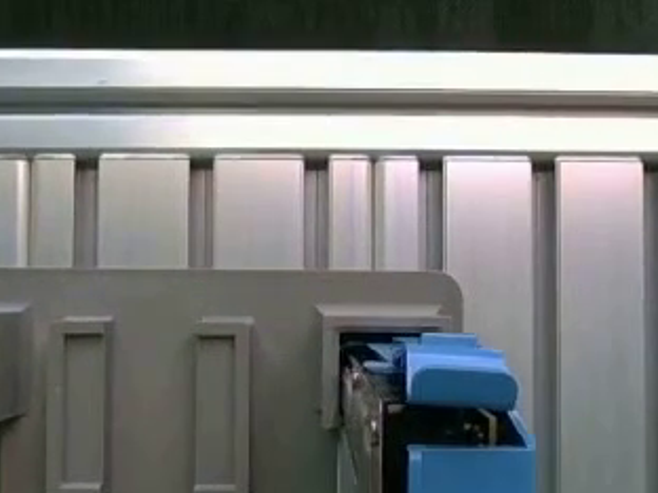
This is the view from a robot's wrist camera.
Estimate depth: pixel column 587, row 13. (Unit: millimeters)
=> Around 1110 mm
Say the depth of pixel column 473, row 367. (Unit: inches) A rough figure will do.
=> Around 5 in
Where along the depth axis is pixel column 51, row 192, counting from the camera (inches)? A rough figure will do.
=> Around 11 in
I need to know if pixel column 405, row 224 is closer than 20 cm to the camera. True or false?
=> False
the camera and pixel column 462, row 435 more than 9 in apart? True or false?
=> False
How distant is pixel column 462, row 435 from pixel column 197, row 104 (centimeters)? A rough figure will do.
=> Around 20 cm
